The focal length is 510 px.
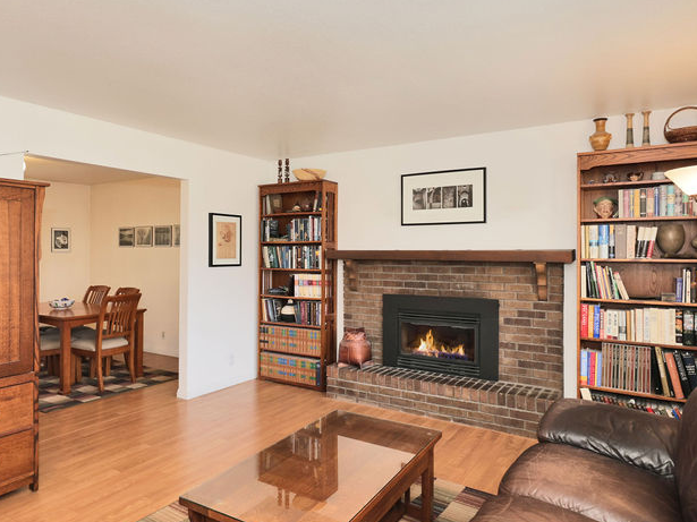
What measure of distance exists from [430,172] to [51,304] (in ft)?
14.0

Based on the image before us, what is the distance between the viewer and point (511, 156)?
431cm

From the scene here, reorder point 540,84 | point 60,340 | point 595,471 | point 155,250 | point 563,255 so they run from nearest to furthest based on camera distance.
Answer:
point 595,471 → point 540,84 → point 563,255 → point 60,340 → point 155,250

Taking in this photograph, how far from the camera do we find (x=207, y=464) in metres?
3.15

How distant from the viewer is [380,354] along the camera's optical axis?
4.95 metres

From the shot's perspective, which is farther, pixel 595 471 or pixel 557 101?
pixel 557 101

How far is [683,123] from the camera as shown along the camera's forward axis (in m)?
3.81

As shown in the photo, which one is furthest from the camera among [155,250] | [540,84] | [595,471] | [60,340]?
[155,250]

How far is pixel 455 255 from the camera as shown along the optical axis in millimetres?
4327

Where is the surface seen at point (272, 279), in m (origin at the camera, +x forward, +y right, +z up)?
(5.50, -0.85, -0.19)

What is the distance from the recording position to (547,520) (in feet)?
5.54

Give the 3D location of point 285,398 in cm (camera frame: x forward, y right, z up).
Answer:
(470, -61, -127)

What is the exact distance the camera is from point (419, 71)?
2.87 meters

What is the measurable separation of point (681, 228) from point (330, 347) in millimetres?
3059

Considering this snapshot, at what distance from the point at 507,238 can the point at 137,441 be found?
3.29 metres

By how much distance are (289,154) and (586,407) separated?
3703 mm

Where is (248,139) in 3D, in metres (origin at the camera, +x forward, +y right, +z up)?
(4.46, -0.90, 1.09)

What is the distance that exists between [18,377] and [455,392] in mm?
3090

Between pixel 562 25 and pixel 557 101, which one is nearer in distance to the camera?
pixel 562 25

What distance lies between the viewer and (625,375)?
12.3 feet

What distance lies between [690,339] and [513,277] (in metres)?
1.24

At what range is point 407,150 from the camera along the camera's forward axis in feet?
15.8
